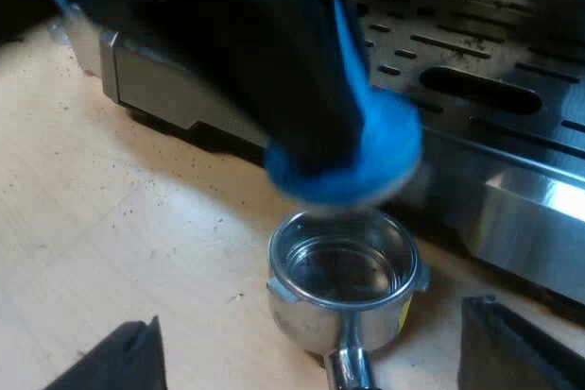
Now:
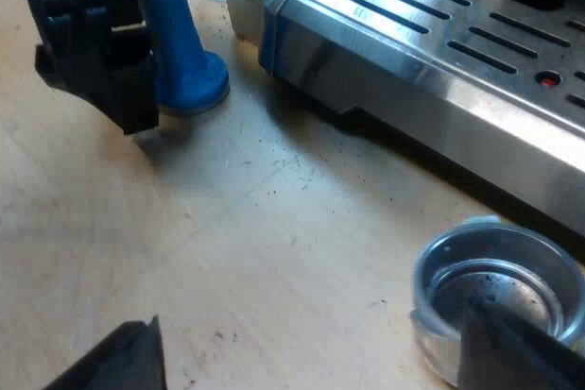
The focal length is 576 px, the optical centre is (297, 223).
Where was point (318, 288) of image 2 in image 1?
[178, 293]
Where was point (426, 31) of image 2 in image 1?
hidden
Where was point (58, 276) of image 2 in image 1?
out of view
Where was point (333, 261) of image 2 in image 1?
[191, 266]
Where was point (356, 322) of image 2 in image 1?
[217, 318]
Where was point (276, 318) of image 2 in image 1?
hidden
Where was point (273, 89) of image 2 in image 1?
[124, 117]
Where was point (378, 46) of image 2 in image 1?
hidden
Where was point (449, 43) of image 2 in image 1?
hidden
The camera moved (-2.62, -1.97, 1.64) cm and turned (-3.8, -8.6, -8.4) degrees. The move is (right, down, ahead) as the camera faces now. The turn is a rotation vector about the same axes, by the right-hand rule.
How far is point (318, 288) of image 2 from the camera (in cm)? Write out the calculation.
Same point in image 1: (178, 293)
Lens distortion: small
Corrected for the turn = (178, 293) rotated by (3.8, 8.6, 8.4) degrees = (260, 242)
Parallax in x = 260 − 318 = -58 px
Pixels from centre = 260 − 297 = -37 px
Depth = (focal length × move right − pixels from centre × move ahead) / parallax = (576 × (-2.62) − (-37) × 1.64) / (-58) = (-1509.12 − (-60.68)) / (-58) = -1448.44 / (-58) = 25.0 cm
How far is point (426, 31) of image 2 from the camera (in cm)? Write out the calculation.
Same point in image 1: hidden, so can't triangulate
Estimated depth ≈ 27.7 cm
